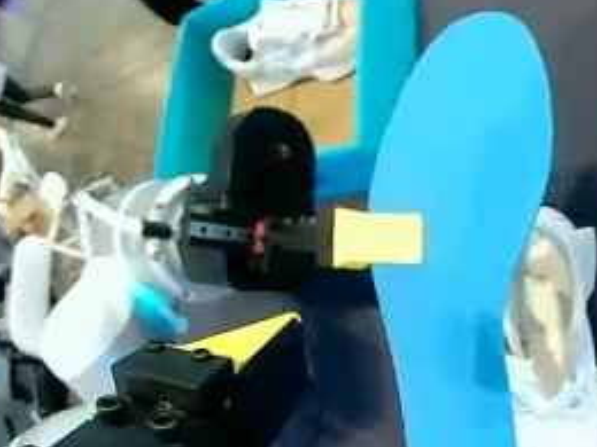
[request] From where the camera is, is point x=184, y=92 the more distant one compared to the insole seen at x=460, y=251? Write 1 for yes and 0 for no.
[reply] 1
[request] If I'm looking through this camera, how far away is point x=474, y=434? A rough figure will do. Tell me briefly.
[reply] About 197 mm from the camera.
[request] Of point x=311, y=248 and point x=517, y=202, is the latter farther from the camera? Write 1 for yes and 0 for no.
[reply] 0
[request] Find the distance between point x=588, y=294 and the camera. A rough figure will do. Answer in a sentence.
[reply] Point x=588, y=294 sits about 423 mm away.
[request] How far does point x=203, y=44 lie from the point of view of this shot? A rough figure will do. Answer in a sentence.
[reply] Its depth is about 775 mm.
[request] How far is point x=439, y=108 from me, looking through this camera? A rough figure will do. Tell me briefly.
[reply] 216 mm, roughly.
